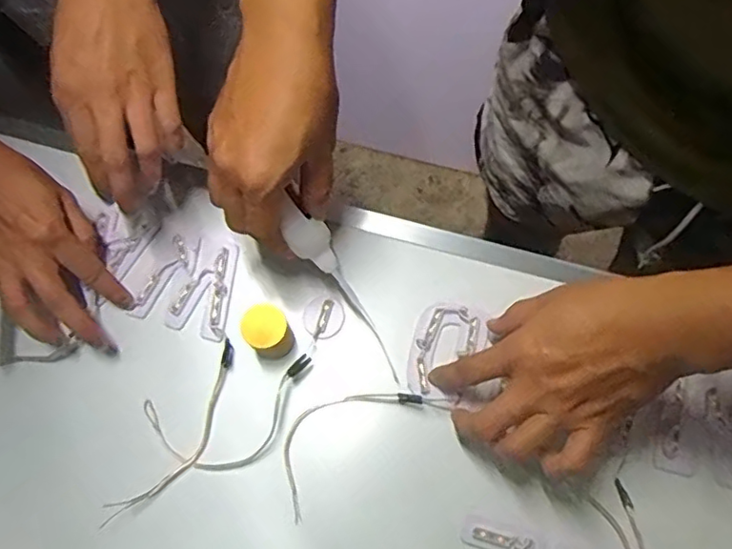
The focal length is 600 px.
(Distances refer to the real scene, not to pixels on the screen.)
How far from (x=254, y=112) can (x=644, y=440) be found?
0.360 meters

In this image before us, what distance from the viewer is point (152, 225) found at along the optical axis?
502 millimetres

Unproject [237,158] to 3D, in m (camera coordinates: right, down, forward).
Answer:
(-0.079, -0.072, 0.369)

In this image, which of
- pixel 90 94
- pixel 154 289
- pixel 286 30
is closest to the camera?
pixel 286 30

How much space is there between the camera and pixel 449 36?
1313 mm

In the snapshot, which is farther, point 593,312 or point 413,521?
point 413,521

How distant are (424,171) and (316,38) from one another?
3.496 feet

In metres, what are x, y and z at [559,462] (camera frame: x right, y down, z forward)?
(0.124, 0.121, 0.385)

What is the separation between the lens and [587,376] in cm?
36.8

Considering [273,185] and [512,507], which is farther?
[512,507]

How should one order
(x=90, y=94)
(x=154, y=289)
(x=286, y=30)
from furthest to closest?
(x=154, y=289) → (x=90, y=94) → (x=286, y=30)

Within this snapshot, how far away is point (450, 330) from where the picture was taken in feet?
1.550

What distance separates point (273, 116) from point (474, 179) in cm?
105.2

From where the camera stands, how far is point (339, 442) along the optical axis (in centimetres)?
57.3

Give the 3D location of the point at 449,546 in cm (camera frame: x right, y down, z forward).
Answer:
(7.0, 22.8, 50.0)

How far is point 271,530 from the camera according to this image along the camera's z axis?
544mm

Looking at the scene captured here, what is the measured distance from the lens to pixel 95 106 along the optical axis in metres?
0.394

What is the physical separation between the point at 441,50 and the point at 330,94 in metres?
1.051

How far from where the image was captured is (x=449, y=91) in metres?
1.379

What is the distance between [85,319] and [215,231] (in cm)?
12.3

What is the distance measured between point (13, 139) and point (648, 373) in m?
0.540

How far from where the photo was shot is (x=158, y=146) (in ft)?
1.368

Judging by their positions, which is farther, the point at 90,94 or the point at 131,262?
the point at 131,262
